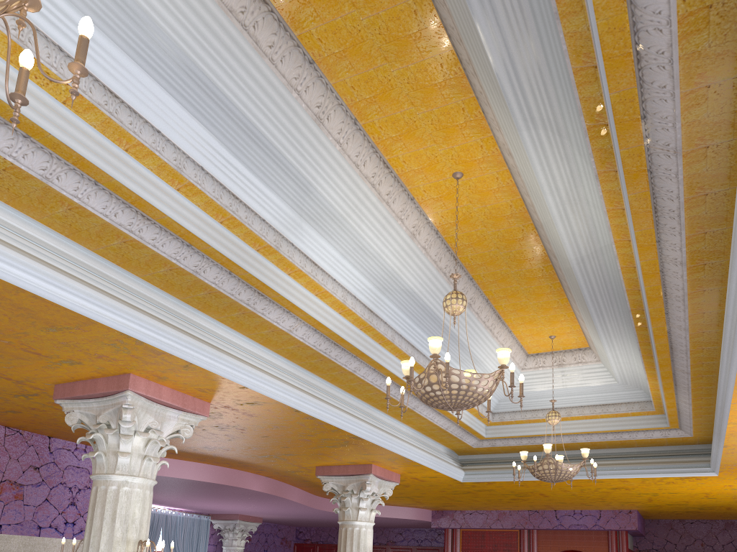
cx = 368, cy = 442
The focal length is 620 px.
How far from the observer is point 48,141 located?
3488mm

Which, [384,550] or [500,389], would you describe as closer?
[500,389]

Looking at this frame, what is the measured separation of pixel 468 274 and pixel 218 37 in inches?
154

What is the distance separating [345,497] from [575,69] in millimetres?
7444

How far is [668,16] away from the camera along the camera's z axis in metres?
2.44

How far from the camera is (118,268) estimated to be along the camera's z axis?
4.75 m

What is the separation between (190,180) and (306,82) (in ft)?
3.39

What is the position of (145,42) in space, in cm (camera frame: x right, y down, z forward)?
(-125, -224, 345)

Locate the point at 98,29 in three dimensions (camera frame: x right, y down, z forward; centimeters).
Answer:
(-147, -225, 335)

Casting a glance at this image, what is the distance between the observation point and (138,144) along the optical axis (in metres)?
3.80

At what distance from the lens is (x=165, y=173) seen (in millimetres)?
4049

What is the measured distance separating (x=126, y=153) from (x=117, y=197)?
282 millimetres

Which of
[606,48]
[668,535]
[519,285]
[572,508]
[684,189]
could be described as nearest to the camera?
[606,48]

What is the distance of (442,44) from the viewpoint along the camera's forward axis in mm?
3966

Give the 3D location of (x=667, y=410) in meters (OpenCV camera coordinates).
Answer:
(4.00, -0.42, 8.25)

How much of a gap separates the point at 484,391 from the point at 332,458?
4.87 meters

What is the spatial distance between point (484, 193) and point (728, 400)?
2885 mm

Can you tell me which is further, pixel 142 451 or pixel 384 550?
pixel 384 550

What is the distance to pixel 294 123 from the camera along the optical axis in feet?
14.1

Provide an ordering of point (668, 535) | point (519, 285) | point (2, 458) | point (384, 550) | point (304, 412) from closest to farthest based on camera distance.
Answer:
point (304, 412), point (519, 285), point (2, 458), point (668, 535), point (384, 550)

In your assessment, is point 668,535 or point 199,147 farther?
point 668,535

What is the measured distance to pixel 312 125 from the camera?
14.5 ft

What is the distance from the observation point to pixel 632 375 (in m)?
8.56
